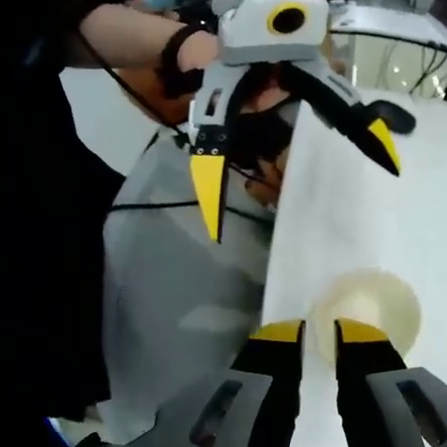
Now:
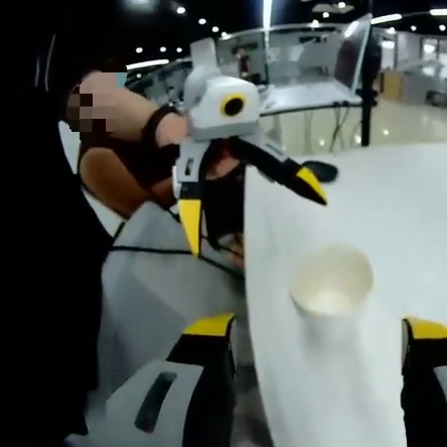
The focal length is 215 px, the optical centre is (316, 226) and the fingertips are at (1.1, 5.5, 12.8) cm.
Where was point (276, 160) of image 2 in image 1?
[342, 102]
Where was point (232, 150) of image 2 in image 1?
[281, 79]
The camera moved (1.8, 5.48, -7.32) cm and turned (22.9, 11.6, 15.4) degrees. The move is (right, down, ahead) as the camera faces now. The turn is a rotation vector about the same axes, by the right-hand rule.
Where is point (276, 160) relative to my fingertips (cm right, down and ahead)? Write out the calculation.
Match in image 1: (342, 102)
Lens distortion: significant, but it mostly cancels in the depth
Corrected for the turn = (342, 102) rotated by (-22.9, -11.6, -15.4) degrees = (279, 202)
Parallax in y = 202 - 160 = 42 px
Pixels from centre = 202 - 226 = -24 px
Depth = (focal length * move down - pixels from centre * move ahead) / parallax = (215 * 5.48 - (-24) * (-7.32)) / 42 = (1178.2 - 175.68) / 42 = 1002.52 / 42 = 23.9 cm
Right of the camera ~ -4.7 cm
Down from the camera ~ -7.6 cm
Offset = (right, down, depth) - fingertips = (-4.7, -7.6, 23.9) - (1.1, 5.5, 12.8) = (-5.8, -13.1, 11.1) cm
If I closed now, would that point be between the fingertips? no
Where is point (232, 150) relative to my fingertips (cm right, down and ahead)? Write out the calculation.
Match in image 1: (281, 79)
Lens distortion: too large to triangulate
Depth by eye ~ 22.8 cm
Right of the camera ~ -10.0 cm
Down from the camera ~ -8.9 cm
Offset = (right, down, depth) - fingertips = (-10.0, -8.9, 22.8) - (1.1, 5.5, 12.8) = (-11.1, -14.4, 10.0) cm
If I closed now, would that point be between the fingertips? no
